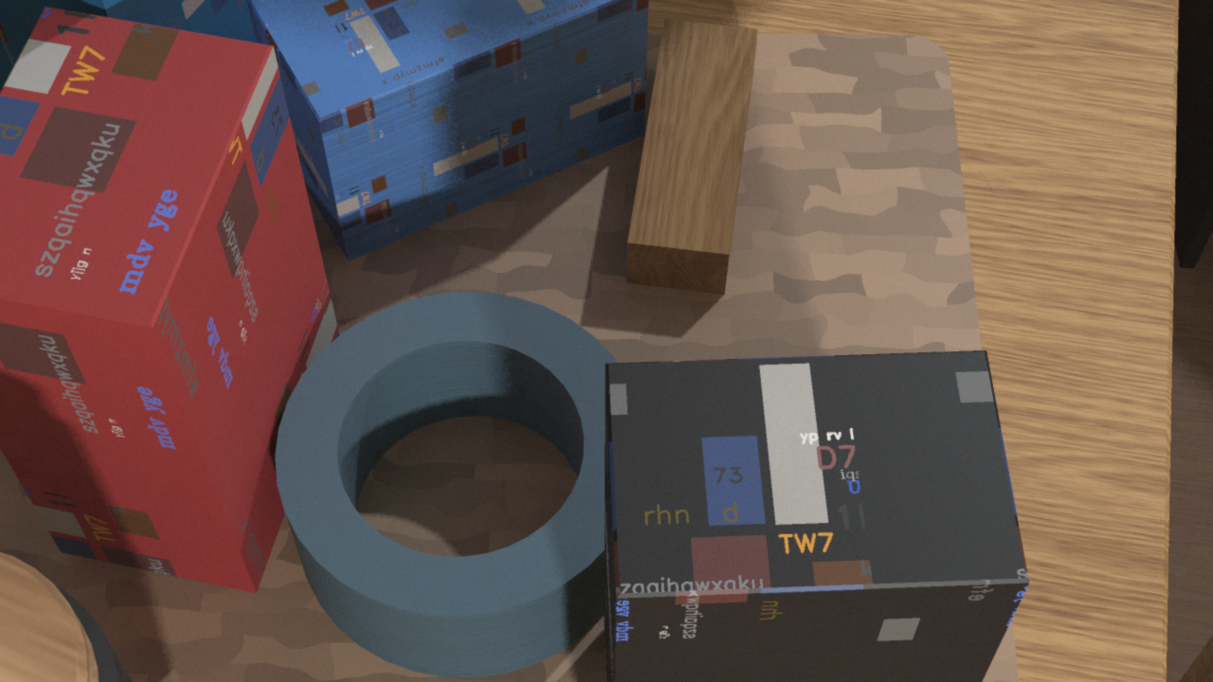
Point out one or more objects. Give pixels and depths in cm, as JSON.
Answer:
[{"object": "box", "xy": [153, 293], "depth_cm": 44.7}]

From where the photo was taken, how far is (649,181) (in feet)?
2.08

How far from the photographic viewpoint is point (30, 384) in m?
0.48

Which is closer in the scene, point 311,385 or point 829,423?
point 829,423

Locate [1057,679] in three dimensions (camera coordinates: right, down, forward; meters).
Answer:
(0.141, 0.106, 0.562)

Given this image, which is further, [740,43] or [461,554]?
[740,43]

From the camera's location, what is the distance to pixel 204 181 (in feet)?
1.53

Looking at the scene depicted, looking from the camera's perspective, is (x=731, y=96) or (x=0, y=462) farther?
(x=731, y=96)

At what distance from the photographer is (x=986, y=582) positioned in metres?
0.40

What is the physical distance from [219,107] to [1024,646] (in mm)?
299

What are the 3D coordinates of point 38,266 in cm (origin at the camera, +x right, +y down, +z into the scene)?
(-14.3, -1.9, 45.2)

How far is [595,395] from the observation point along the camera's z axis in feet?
1.84

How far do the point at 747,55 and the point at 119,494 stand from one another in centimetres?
28.3

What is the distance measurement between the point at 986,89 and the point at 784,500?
326 mm

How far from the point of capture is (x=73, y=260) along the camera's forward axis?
453 mm

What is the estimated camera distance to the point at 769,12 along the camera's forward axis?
0.71 m

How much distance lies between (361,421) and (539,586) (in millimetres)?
89

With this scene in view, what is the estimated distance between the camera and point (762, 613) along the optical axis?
412mm
